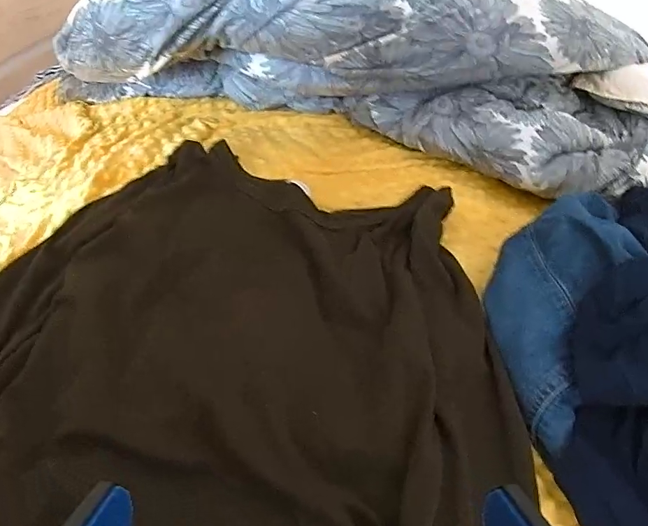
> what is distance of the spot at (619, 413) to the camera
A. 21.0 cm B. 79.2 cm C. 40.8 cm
A.
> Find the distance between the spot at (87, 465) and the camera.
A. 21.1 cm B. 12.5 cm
A.
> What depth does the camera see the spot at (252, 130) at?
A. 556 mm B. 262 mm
A.
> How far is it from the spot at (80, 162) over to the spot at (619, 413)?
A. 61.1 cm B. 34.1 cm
A.
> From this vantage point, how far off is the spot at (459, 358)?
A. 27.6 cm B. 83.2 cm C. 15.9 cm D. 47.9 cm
A.
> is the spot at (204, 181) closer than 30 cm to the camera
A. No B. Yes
A.
